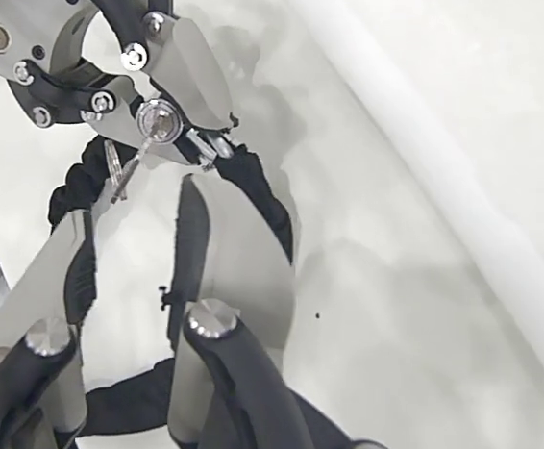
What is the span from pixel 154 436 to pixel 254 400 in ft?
0.73

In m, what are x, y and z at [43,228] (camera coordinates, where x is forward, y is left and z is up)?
(0.303, 0.164, -0.003)

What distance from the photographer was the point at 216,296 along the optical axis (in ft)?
0.32

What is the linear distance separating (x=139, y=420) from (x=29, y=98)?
0.18 m

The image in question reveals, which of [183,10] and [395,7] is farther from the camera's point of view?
[183,10]

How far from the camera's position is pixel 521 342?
0.19 meters

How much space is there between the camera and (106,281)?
28.0 centimetres

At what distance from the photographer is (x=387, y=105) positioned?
172 millimetres

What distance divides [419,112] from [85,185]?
0.611 feet

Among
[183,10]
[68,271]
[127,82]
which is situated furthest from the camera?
[183,10]

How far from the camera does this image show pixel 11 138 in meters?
0.32

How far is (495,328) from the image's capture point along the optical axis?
0.20 meters

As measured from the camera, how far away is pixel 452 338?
0.20 m

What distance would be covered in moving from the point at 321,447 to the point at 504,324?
0.462 ft

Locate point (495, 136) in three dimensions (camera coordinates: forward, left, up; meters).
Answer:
(0.163, -0.069, 0.028)

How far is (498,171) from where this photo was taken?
16.2 centimetres

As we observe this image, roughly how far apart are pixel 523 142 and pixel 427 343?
0.09m

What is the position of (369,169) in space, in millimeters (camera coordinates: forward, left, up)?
(216, -40, 24)

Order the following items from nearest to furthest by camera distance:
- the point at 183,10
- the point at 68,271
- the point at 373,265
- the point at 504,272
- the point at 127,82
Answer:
1. the point at 68,271
2. the point at 504,272
3. the point at 127,82
4. the point at 373,265
5. the point at 183,10

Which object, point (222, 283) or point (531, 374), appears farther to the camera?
point (531, 374)

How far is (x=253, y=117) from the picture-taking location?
9.34 inches

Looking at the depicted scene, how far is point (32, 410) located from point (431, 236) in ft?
0.57

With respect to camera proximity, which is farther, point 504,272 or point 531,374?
point 531,374
